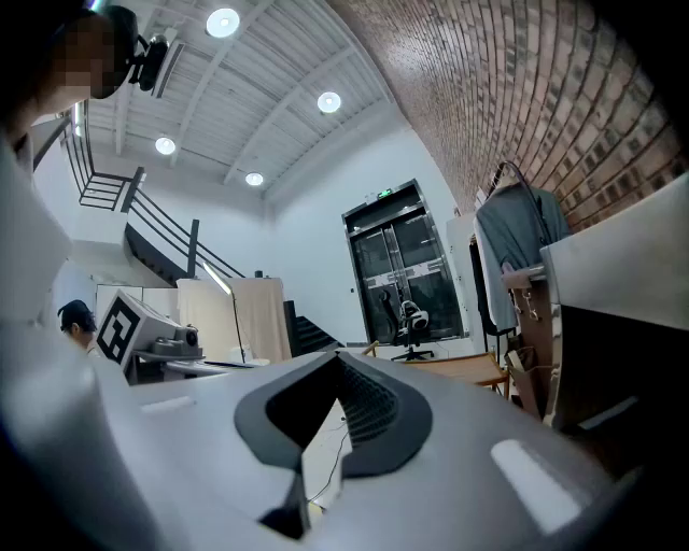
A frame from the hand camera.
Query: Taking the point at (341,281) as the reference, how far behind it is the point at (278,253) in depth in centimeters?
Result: 109 cm.
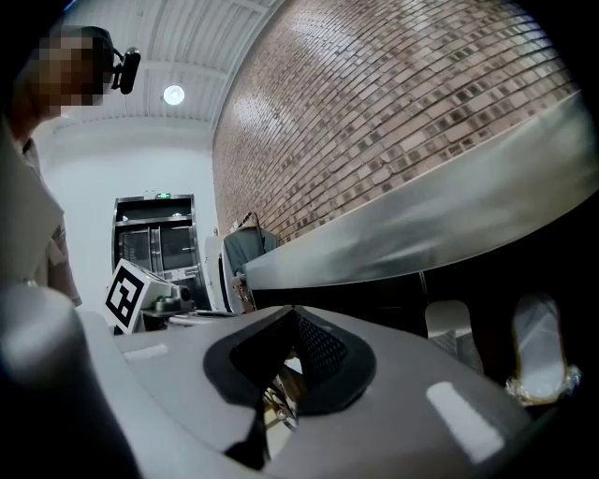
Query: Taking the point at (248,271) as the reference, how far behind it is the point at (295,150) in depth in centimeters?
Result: 53 cm.
